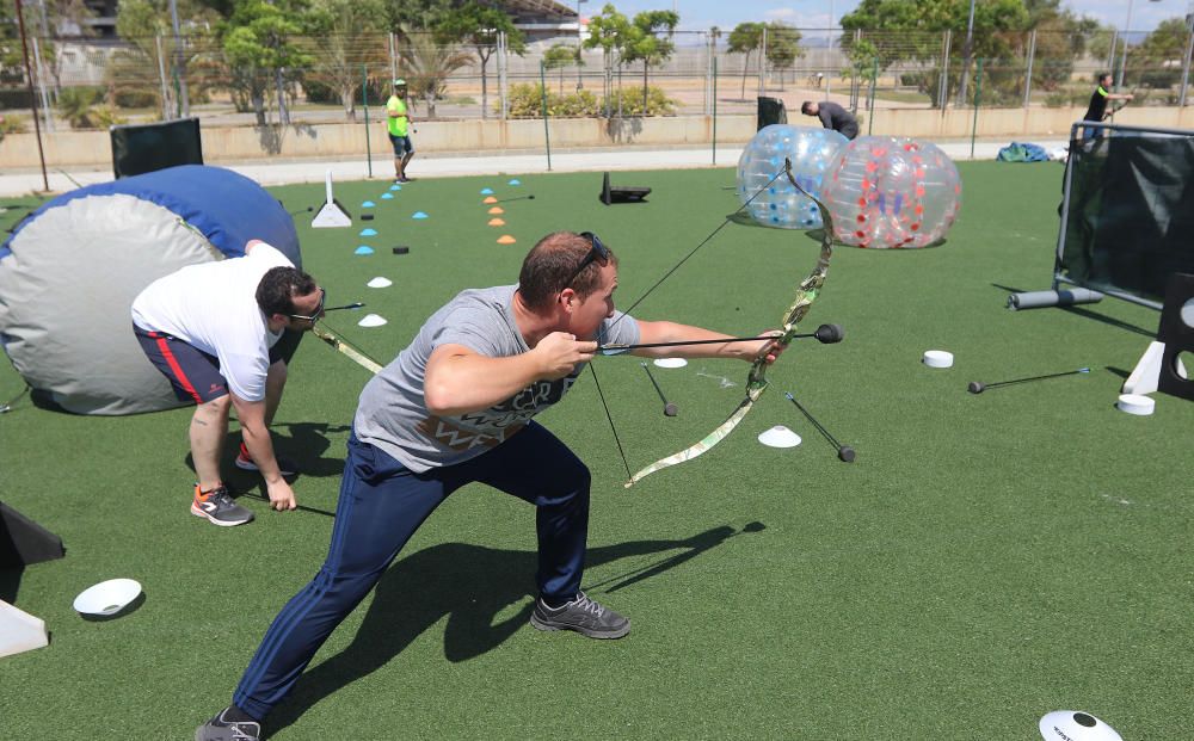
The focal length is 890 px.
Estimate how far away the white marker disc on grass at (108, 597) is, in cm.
385.7
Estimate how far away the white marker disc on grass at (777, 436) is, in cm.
549.2
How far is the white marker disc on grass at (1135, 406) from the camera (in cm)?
592.2
